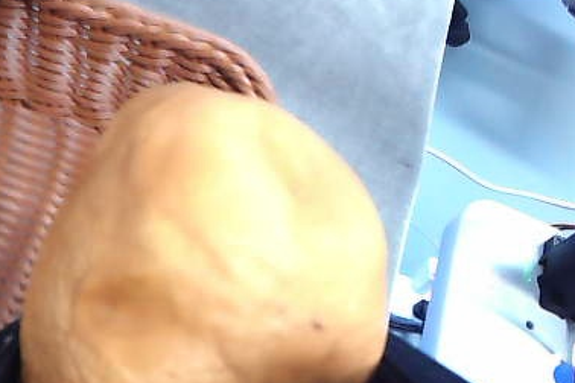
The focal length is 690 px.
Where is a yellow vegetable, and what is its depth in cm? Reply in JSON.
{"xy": [206, 316], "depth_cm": 10.0}
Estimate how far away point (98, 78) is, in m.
0.34
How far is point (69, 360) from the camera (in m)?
0.11
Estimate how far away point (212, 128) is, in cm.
10.7
